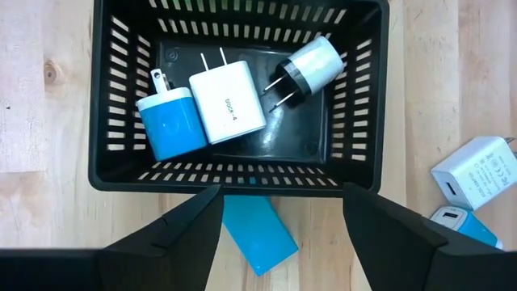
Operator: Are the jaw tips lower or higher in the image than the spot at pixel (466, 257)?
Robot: higher
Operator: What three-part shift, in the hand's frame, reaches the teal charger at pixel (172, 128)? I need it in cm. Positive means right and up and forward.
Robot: -6.1, +1.5, +4.9
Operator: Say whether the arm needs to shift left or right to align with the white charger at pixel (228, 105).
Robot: left
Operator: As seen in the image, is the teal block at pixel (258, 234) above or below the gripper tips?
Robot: below
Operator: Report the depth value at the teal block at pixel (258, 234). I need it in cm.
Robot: 17.8
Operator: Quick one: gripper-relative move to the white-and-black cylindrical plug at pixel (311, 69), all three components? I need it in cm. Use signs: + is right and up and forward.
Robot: +2.1, +4.6, +7.3
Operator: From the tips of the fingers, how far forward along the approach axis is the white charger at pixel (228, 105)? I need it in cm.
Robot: 6.2
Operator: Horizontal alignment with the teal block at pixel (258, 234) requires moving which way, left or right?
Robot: left
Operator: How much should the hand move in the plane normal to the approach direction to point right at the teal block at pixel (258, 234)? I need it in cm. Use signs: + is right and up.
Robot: -1.2, -6.1
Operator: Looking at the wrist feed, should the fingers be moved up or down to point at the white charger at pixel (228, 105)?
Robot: up
